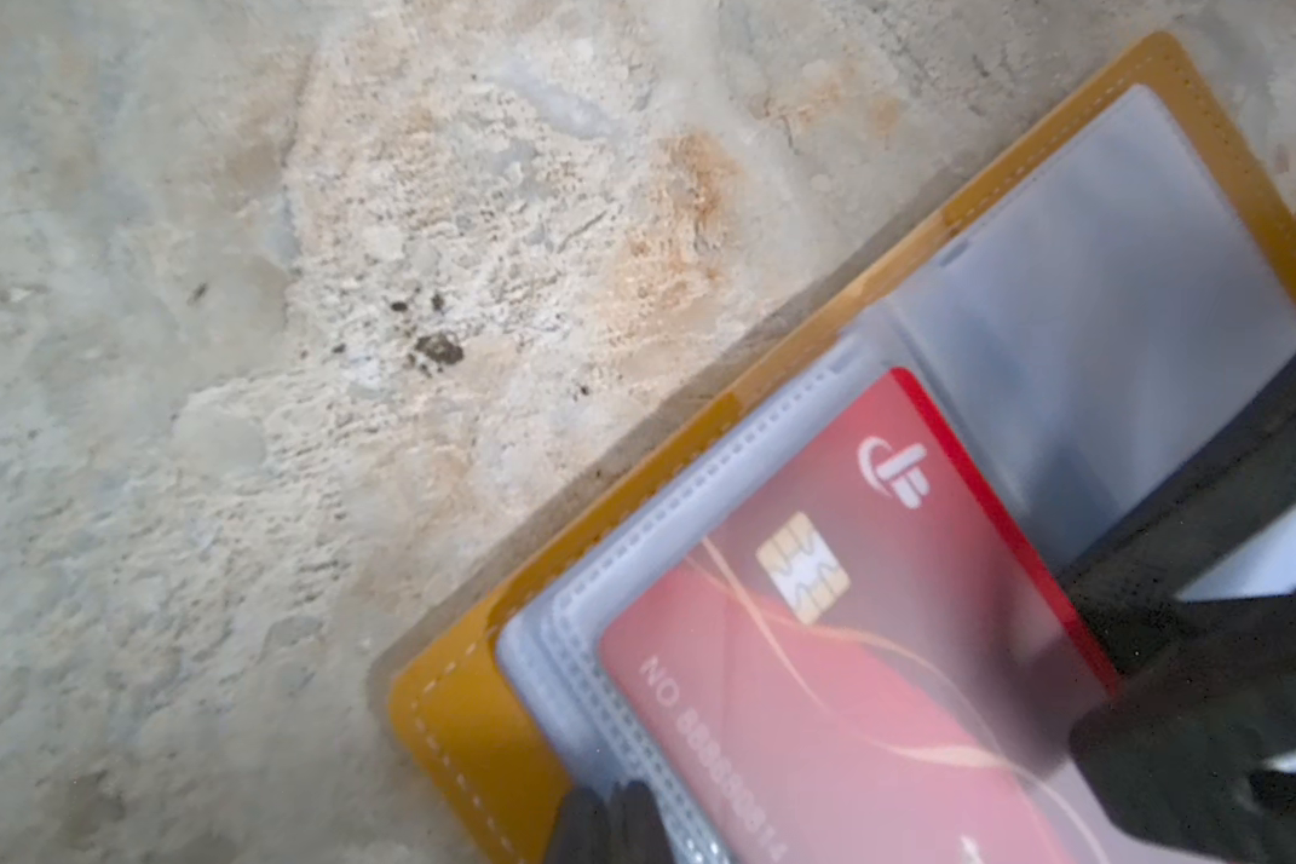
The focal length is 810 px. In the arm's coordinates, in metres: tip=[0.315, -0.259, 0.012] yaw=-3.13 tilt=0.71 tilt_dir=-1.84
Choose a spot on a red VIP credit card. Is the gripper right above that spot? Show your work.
Red VIP credit card: pixel (858, 667)
Spot straight below the gripper: (580, 812)
Error right in the picture ≈ 0.032 m
Error up in the picture ≈ 0.017 m
Picture right, in the arm's axes = (cos(yaw), sin(yaw)) = (cos(-3.13), sin(-3.13)) = (-1.000, -0.012)
Picture up, in the arm's axes = (-sin(yaw), cos(yaw)) = (0.012, -1.000)
Move = error right * picture right + error up * picture up = 0.032 * (-1.000, -0.012) + 0.017 * (0.012, -1.000) = (-0.032, -0.017) m
Goal = tip + move = (0.315, -0.259) + (-0.032, -0.017) = (0.283, -0.276) m
Distance to move = sqrt((-0.032)^2 + (-0.017)^2) = 0.036 m
Lined up (within 0.02 m)? 0.036 >= 0.02, so no
